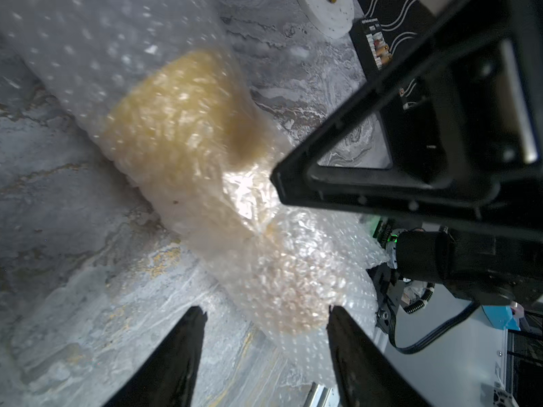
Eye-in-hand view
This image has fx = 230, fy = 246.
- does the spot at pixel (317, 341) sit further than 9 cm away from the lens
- yes
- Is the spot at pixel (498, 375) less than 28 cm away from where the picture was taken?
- no
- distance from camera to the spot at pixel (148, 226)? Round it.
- The spot at pixel (148, 226) sits about 17 cm away.
